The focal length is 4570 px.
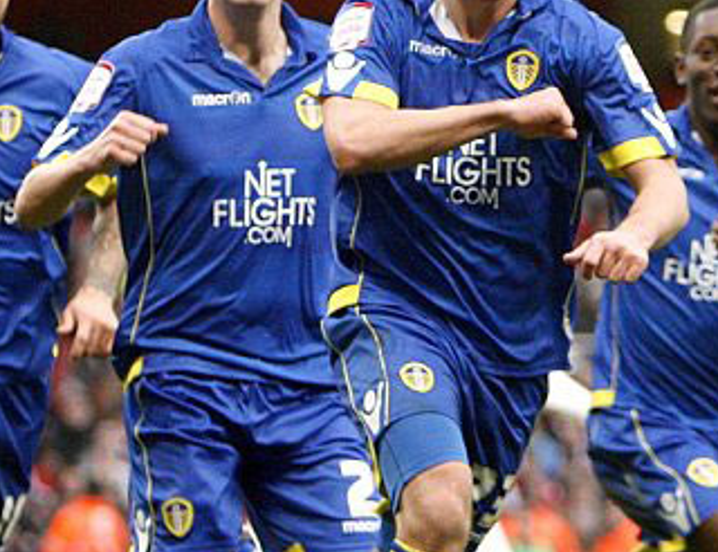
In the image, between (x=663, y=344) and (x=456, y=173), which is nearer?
(x=456, y=173)

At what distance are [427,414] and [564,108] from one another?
3.09 feet

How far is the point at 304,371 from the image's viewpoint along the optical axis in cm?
1305

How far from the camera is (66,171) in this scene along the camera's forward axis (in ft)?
40.5

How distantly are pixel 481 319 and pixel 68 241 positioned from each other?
2.80 meters

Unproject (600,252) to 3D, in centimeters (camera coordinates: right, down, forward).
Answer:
(56, -5, 1058)

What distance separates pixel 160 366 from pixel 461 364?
1398mm

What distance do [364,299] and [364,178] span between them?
0.33m

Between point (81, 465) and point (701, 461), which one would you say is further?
point (81, 465)

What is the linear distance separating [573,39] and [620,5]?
142 ft

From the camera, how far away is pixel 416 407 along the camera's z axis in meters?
11.3

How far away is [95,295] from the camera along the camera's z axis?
1272 centimetres

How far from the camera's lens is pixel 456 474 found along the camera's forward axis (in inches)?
434

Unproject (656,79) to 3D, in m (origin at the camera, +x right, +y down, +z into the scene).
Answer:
(3.16, -2.09, 48.72)

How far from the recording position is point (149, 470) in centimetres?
1278

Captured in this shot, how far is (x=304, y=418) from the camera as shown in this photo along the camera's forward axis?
13.0 m

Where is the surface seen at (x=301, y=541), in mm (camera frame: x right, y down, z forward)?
(-163, 756, 12989)

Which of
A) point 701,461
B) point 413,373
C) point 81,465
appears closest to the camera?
point 413,373

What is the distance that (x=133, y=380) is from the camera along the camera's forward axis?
1294 centimetres

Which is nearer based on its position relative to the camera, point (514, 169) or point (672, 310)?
point (514, 169)

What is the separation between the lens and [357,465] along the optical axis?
1309 cm

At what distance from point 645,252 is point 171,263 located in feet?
8.34

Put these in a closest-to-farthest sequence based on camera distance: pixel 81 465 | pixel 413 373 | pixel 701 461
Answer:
pixel 413 373 < pixel 701 461 < pixel 81 465
